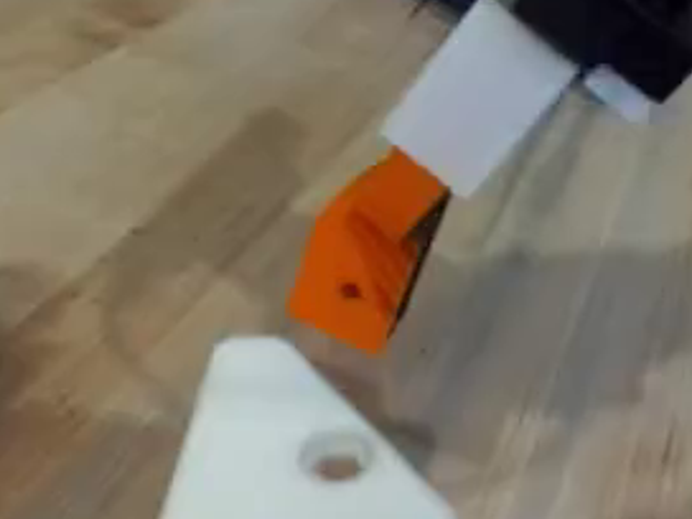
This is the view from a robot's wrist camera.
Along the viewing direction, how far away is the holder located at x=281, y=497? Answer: I'd say 10.8 centimetres.
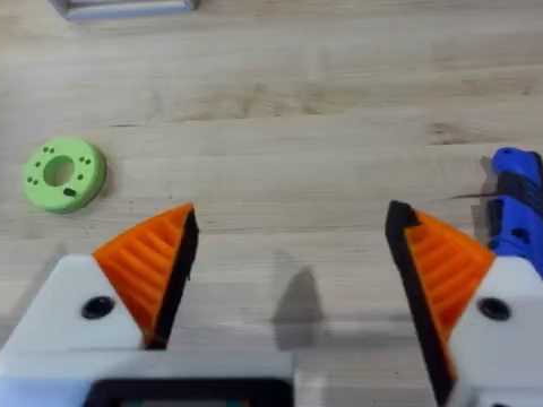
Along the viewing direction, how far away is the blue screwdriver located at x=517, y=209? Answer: I'd say 36.5 centimetres.
